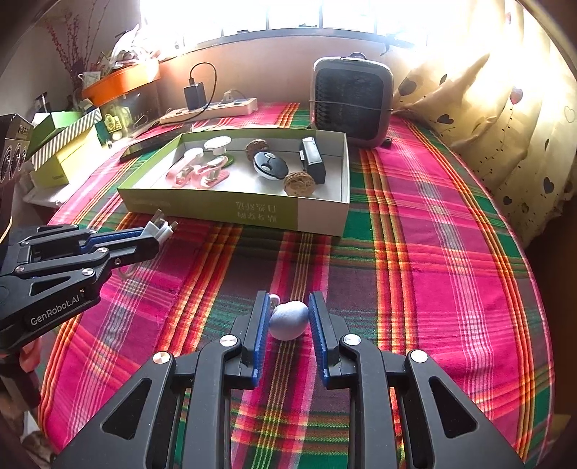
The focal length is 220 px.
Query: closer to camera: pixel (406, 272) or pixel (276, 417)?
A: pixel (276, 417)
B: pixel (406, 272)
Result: A: pixel (276, 417)
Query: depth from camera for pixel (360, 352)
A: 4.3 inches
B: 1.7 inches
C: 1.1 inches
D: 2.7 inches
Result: D: 2.7 inches
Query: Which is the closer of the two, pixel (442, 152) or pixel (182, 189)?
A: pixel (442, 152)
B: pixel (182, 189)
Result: B: pixel (182, 189)
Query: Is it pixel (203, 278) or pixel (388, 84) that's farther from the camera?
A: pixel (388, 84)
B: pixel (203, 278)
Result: A: pixel (388, 84)
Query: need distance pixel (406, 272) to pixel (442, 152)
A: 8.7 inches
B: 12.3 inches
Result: B: 12.3 inches
